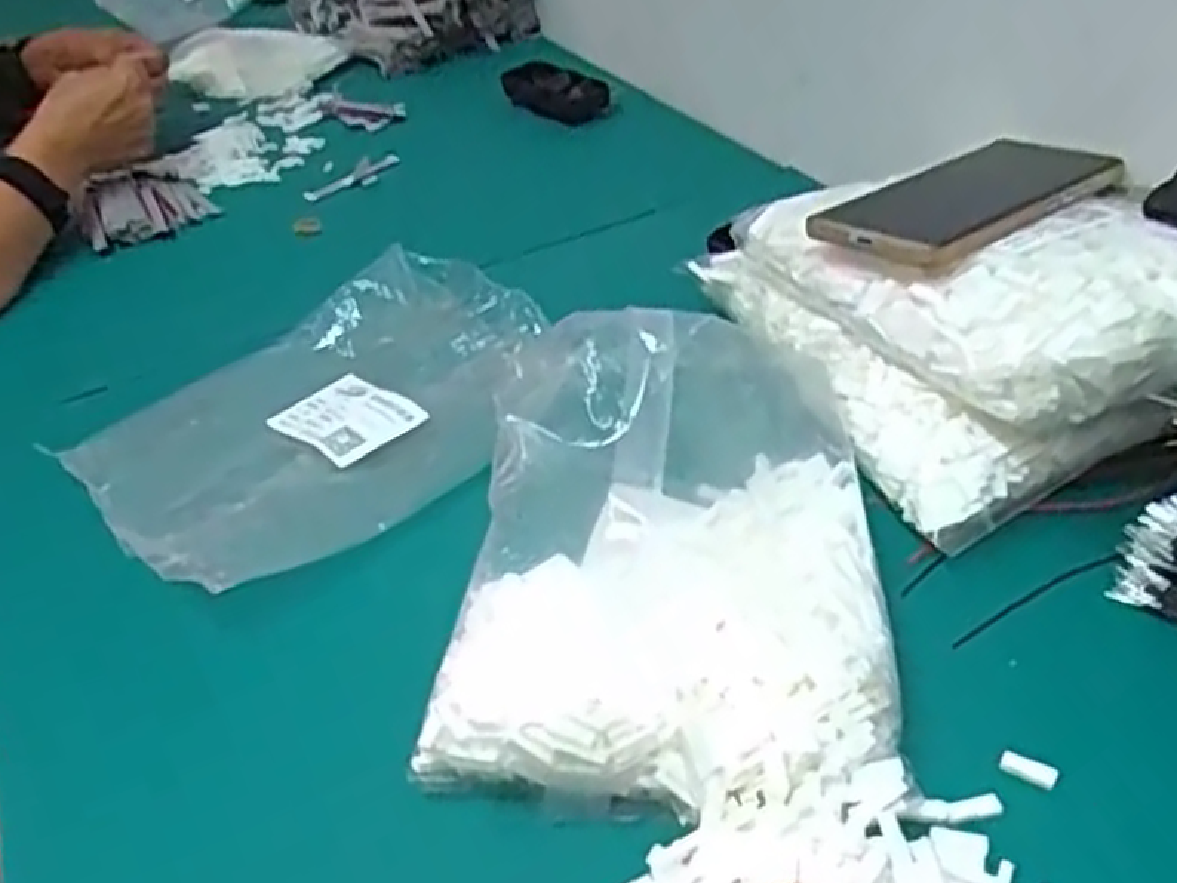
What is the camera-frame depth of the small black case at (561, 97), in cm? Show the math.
Edge pixels: (502, 73), (607, 111)
True span across the view ≈ 10.2 cm
Span in the image = sqrt((607 - 502)^2 + (111 - 73)^2) = 112 px
Focal length ≈ 1090 px
Depth = focal length * true span / span in the image = 1090 * 10.2 / 112 = 99.3 cm
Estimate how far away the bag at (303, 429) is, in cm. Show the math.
Edge pixels: (118, 545), (535, 303)
True span across the view ≈ 26.7 cm
Span in the image = sqrt((535 - 118)^2 + (545 - 303)^2) = 482 px
Depth = focal length * true span / span in the image = 1090 * 26.7 / 482 = 60.4 cm
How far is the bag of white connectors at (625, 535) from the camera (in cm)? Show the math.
Edge pixels: (687, 311), (690, 823)
True span across the view ≈ 21.4 cm
Span in the image = sqrt((690 - 687)^2 + (823 - 311)^2) = 512 px
Depth = focal length * true span / span in the image = 1090 * 21.4 / 512 = 45.6 cm
